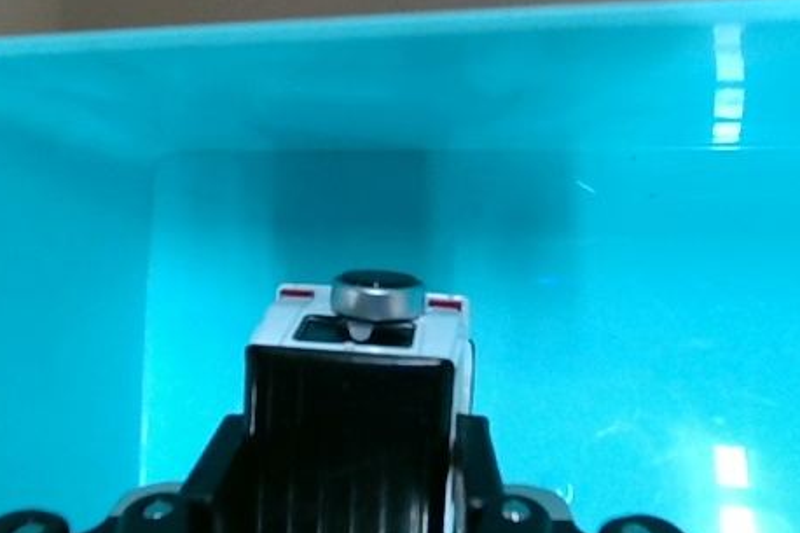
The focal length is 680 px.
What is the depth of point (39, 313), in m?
0.23
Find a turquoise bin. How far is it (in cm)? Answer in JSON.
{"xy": [687, 203], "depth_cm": 23.6}
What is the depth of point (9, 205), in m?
0.21
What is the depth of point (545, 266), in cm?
24.6
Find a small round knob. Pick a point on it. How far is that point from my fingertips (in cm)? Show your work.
Where the fingertips would meet: pixel (358, 453), depth ≈ 16.4 cm
Small round knob: pixel (365, 296), depth ≈ 15.0 cm
Forward = object depth − fingertip depth = 15.0 − 16.4 = -1.4 cm
Right of the fingertips ≈ 0.3 cm
Down from the fingertips ≈ -4.0 cm
Total distance = √(forward² + right² + down²) = √((-1.4)² + 0.3² + (-4.0)²) = 4.2 cm
